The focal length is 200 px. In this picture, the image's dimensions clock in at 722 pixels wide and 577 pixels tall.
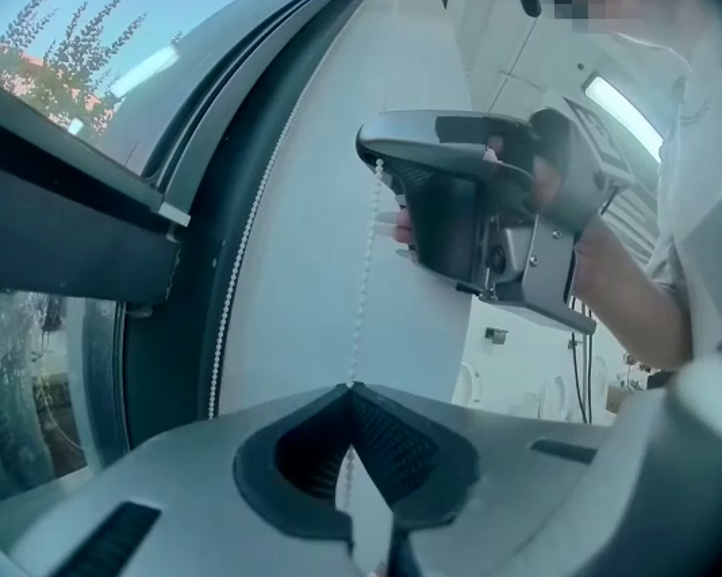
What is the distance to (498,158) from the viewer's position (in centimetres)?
8.8

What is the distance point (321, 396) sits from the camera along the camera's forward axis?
9.0 cm

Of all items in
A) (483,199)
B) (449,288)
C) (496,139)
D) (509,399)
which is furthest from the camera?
(509,399)

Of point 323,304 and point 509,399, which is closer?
point 323,304

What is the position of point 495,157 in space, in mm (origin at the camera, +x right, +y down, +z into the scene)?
(72, -69, 87)

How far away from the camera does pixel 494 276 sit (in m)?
0.118

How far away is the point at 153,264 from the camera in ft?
0.405

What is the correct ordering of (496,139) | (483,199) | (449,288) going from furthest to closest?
(449,288) > (483,199) > (496,139)

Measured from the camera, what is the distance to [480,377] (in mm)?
1520

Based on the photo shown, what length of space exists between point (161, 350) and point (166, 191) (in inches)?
5.85

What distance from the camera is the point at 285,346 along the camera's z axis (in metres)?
0.176

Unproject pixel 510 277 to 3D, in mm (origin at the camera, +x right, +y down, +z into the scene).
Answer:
(82, -6, 100)

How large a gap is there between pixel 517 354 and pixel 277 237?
2066 millimetres

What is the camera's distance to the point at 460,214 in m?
0.130

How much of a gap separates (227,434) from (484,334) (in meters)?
1.902

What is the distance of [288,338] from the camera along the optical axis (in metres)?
0.177

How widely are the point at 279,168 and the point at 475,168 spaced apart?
197 mm

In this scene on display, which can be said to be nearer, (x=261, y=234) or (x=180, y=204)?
(x=180, y=204)

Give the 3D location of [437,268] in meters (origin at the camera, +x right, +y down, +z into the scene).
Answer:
(0.056, -0.015, 0.145)

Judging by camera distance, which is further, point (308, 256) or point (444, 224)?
point (308, 256)

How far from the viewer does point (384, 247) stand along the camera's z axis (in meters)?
0.185

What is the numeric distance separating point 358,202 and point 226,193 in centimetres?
12.9

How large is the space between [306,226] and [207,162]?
11.5 centimetres
